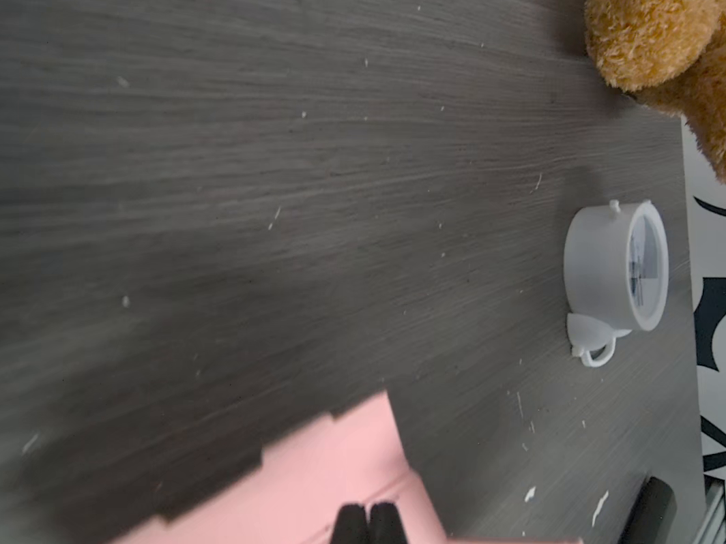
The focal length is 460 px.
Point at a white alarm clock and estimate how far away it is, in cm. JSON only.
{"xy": [617, 267], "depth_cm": 30.2}
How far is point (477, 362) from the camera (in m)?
0.258
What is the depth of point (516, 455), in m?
0.284
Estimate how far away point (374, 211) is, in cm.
20.8
